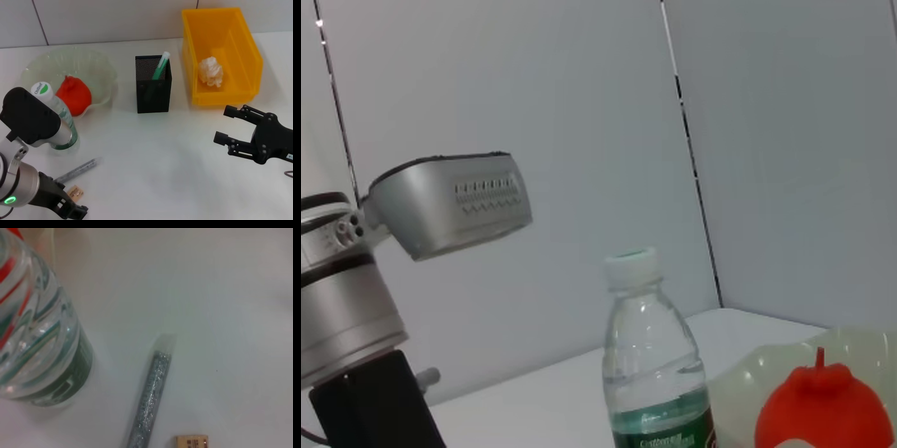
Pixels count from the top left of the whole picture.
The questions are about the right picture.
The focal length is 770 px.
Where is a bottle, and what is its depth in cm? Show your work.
Pixel: (658, 358)
Opposite edges: (602, 361), (697, 346)
Span in pixels = √((697 - 602)² + (361 - 346)²) = 96 px
Real span ≈ 5.5 cm
Depth = focal length × real span / span in pixels = 770 × 5.5 / 96 = 44.1 cm
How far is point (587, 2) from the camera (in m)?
0.966
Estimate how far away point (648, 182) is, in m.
0.991
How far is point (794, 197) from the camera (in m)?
0.850
